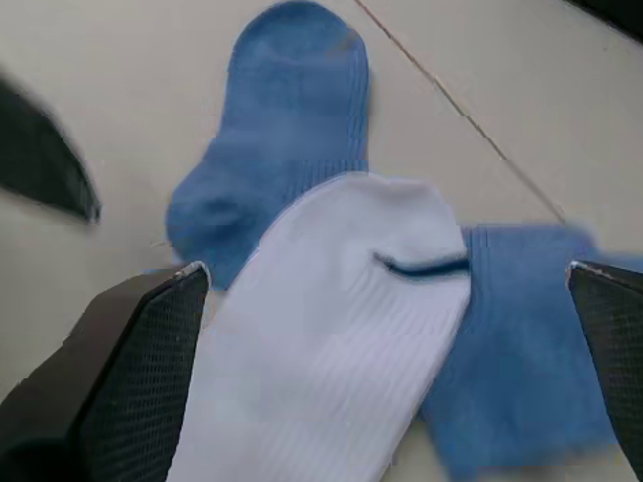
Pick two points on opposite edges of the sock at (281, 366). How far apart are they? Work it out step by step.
True size ≈ 7.9 cm
Endpoints: (208, 328), (404, 430)
Size in pixels = sqrt((404 - 208)^2 + (430 - 328)^2) = 221 px
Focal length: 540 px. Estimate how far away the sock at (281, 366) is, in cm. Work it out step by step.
Distance = focal length * true size / size in pixels = 540 * 7.9 / 221 = 19.3 cm
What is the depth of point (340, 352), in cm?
19.5
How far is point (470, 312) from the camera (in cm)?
19.6
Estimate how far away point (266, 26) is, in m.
0.292
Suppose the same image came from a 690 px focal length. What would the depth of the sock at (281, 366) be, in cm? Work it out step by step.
Distance = focal length * true size / size in pixels = 690 * 7.9 / 221 = 24.7 cm
